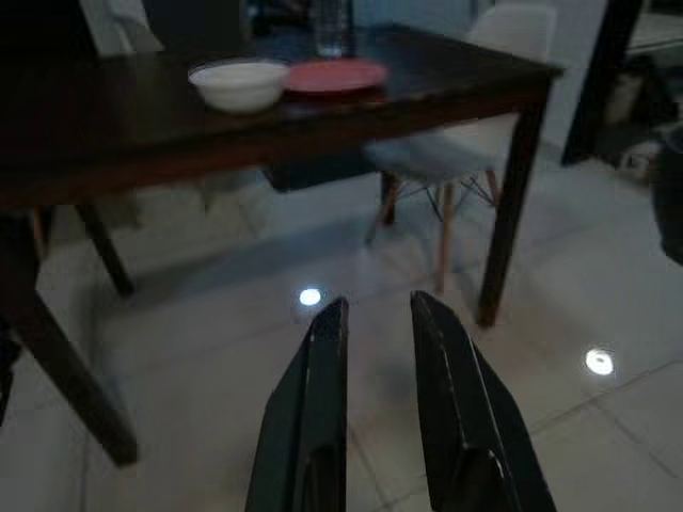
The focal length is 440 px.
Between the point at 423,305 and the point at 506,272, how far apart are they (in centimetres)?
103.9

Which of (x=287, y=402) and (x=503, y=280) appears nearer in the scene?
(x=287, y=402)

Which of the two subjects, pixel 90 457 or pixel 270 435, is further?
pixel 90 457

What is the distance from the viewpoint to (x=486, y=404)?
0.07 meters

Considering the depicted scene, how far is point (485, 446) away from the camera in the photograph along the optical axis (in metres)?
0.07

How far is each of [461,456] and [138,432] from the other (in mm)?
1081

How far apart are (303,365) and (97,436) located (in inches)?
37.58

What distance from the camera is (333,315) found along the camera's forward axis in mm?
96

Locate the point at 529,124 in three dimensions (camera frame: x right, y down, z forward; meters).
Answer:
(0.361, -0.255, 0.845)

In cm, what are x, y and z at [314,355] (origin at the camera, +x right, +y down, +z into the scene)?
(-0.6, 1.9, 8.4)

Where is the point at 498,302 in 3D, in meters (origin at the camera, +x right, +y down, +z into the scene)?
(0.398, 0.121, 1.121)

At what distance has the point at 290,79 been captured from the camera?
0.77 meters

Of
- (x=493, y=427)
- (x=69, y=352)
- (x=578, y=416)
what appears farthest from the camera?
(x=578, y=416)

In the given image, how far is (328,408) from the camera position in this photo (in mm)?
71

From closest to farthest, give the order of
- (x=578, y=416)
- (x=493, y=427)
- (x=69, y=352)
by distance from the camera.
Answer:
1. (x=493, y=427)
2. (x=69, y=352)
3. (x=578, y=416)

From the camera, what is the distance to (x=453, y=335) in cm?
8.6

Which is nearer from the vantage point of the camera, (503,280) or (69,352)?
(69,352)

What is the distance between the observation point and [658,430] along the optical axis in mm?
909

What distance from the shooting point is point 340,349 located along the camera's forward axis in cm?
8.5

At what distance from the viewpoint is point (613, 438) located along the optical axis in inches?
35.67

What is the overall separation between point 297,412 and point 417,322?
0.04 m

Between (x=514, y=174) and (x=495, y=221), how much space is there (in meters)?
0.13

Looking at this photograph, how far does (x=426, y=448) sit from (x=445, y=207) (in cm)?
116.7
